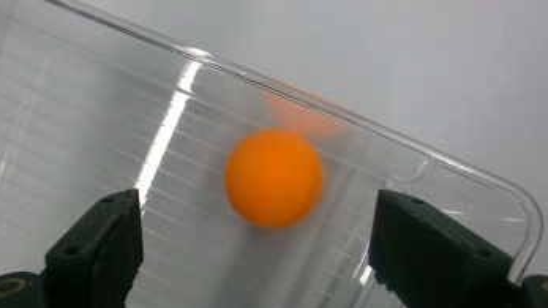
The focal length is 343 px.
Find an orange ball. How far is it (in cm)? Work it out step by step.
Position in the image: (274, 179)
Edge pixels: (238, 213), (308, 142)
Size in the image = √((308 - 238)² + (213 - 142)²) = 100 px
Actual size ≈ 3.7 cm
Depth = focal length × actual size / size in the image = 343 × 3.7 / 100 = 12.7 cm
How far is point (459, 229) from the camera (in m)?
0.076
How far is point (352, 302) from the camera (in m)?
0.160
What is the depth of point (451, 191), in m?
0.150
